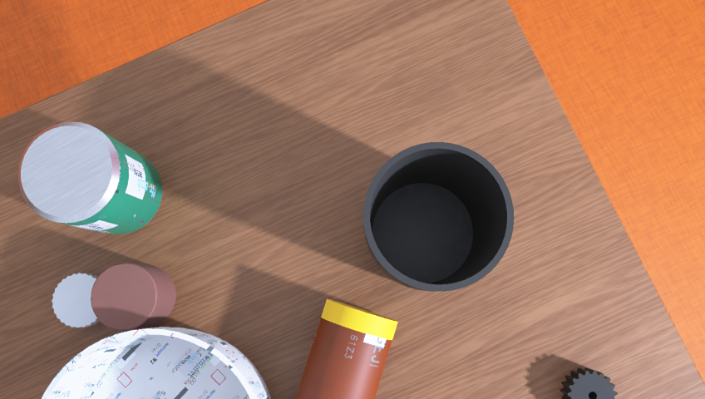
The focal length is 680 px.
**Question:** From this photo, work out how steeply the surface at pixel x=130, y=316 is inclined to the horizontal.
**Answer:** 0°

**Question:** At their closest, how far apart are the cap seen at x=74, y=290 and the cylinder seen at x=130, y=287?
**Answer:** 4 mm

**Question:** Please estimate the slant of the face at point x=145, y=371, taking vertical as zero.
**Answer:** 90°

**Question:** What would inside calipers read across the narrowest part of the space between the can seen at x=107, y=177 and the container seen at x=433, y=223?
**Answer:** 177 mm

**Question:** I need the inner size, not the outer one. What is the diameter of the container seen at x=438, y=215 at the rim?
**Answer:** 90 mm

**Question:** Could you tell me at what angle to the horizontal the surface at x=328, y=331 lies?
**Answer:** 42°

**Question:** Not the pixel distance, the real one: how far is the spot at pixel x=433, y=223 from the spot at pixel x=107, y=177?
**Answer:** 264 mm

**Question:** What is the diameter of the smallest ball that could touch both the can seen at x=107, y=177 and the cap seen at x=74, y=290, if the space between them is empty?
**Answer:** 37 mm

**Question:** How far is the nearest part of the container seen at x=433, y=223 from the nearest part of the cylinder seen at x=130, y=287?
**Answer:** 167 mm

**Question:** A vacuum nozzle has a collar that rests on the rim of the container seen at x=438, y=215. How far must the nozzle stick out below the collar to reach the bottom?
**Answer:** 132 mm

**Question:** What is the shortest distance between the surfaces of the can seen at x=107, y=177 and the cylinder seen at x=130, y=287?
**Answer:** 30 mm

